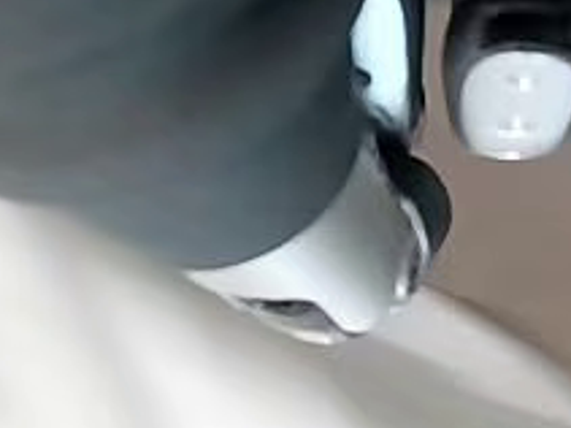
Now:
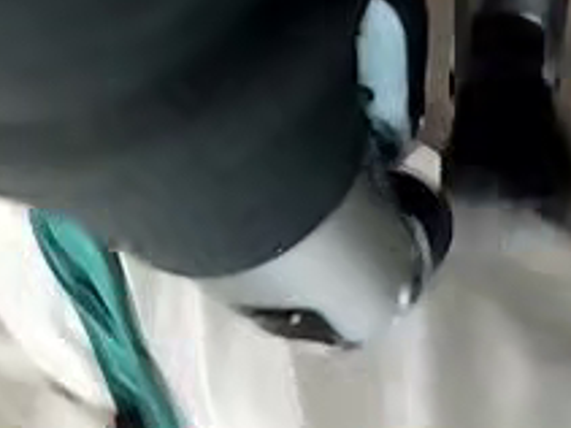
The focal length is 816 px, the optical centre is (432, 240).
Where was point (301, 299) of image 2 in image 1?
on the gripper
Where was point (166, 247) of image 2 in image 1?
on the gripper
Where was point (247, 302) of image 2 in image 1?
on the gripper
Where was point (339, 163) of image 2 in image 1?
on the gripper
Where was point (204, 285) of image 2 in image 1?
on the gripper
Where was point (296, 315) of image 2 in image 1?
on the gripper
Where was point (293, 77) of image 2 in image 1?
on the gripper
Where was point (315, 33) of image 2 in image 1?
on the gripper
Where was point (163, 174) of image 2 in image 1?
on the gripper
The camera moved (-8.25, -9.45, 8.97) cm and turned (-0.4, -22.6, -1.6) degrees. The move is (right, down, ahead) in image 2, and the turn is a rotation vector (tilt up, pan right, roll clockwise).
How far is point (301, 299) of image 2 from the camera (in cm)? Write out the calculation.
Match in image 1: it moves with the camera, so can't triangulate
Depth by eye ≈ 9.6 cm
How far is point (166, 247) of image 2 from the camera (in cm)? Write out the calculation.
Match in image 1: it moves with the camera, so can't triangulate
Depth by eye ≈ 8.2 cm
